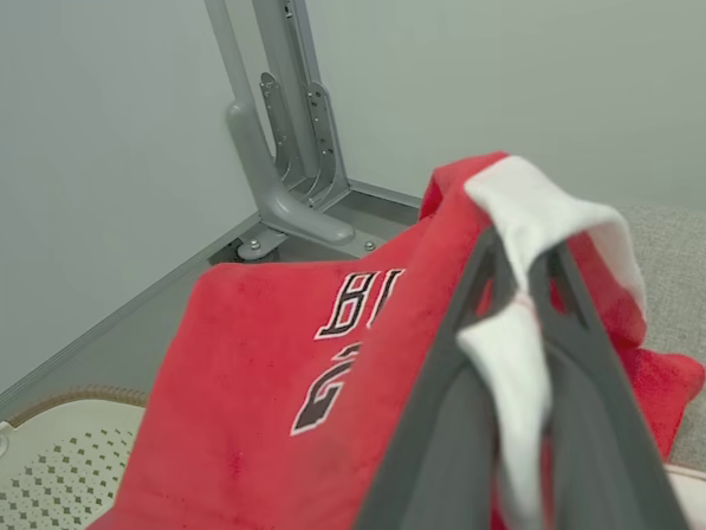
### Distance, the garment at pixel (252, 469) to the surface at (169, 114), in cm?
Approx. 65.8cm

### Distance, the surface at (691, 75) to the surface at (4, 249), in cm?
Approx. 71.5cm

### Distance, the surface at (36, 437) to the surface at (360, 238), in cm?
Approx. 42.5cm

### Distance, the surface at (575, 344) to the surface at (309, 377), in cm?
Approx. 10.8cm

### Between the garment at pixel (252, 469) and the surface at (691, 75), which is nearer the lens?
The garment at pixel (252, 469)

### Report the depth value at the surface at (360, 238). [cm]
Approx. 85.4cm

